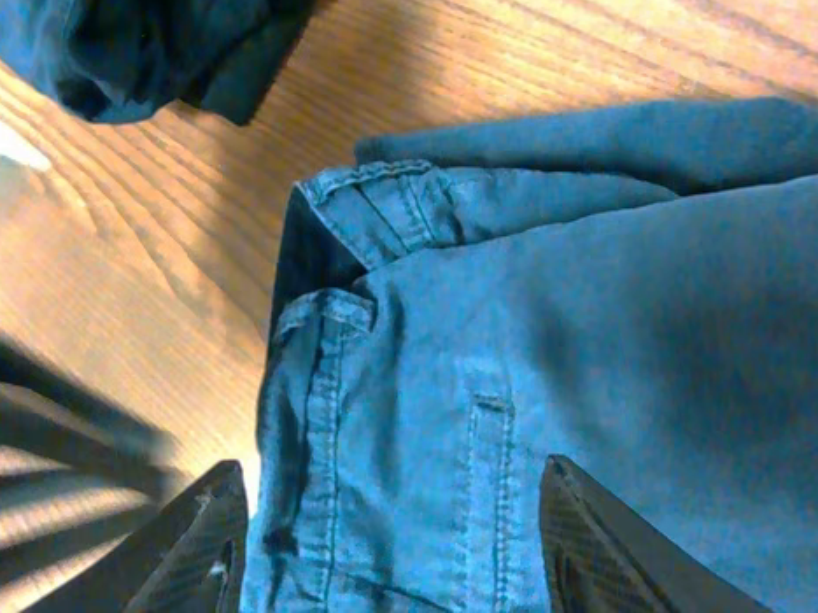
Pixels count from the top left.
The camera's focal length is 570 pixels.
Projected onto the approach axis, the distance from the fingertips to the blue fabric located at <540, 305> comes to 11cm.
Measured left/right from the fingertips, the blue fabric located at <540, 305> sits 5cm right.
